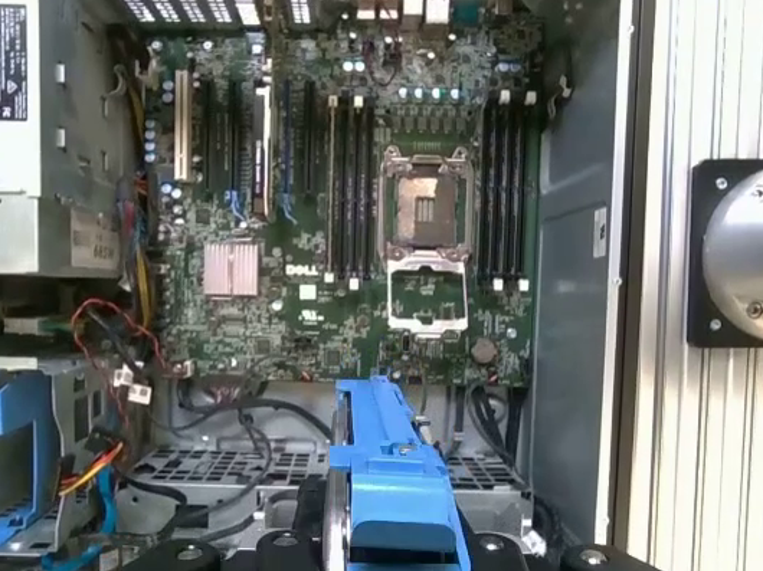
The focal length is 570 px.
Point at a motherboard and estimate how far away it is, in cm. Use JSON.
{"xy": [344, 223], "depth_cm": 46.7}
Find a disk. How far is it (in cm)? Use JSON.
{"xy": [395, 496], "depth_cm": 10.7}
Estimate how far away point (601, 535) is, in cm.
33.2
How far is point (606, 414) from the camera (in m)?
0.329
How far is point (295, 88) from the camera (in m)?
0.462
